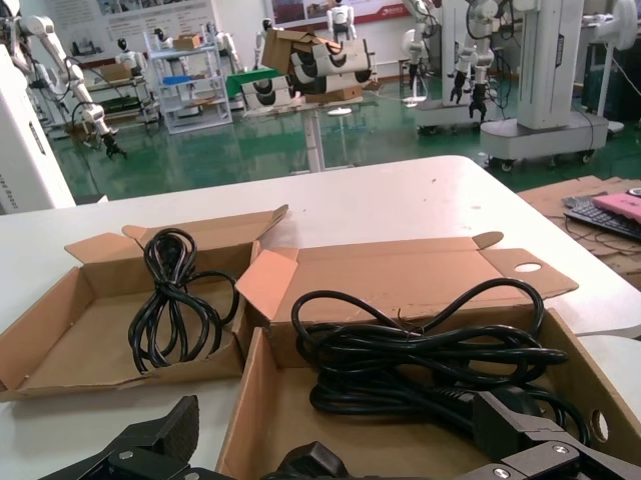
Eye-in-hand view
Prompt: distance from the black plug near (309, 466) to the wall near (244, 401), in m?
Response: Just about 0.07 m.

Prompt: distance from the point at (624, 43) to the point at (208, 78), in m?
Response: Just about 4.06 m.

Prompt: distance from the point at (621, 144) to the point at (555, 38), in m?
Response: Just about 1.02 m.

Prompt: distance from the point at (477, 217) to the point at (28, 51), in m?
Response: Just about 2.53 m.

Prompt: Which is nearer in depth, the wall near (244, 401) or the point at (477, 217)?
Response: The wall near (244, 401) is in front.

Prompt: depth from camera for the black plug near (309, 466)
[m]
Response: The camera is 0.24 m from the black plug near (309, 466).

